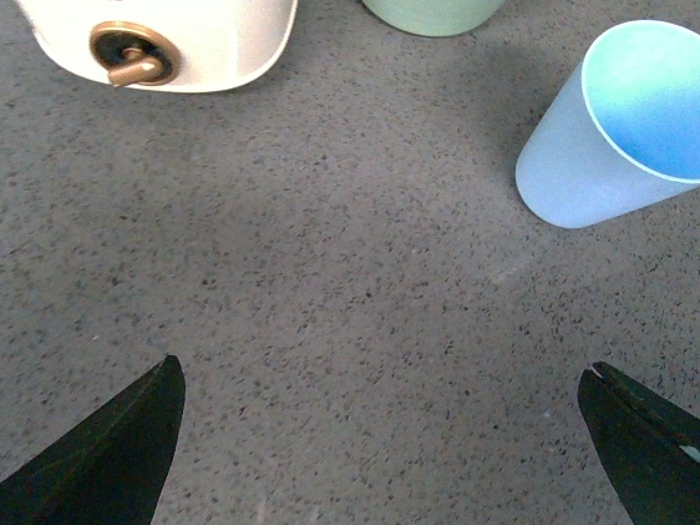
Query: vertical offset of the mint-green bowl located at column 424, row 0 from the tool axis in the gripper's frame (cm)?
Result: In the gripper frame, the vertical correction needed to align with the mint-green bowl located at column 424, row 0 is 6.3cm up.
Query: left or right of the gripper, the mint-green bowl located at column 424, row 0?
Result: Horizontally, the mint-green bowl located at column 424, row 0 is offset from the gripper to the right.
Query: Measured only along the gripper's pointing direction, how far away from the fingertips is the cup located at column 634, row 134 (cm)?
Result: Along where the gripper points, the separation between its tips and the cup located at column 634, row 134 is 18.1cm.
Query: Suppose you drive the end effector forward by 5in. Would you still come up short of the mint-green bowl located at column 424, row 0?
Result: yes
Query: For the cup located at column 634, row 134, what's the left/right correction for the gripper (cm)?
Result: To line the gripper up with the cup located at column 634, row 134, it needs to move 14.8cm to the right.
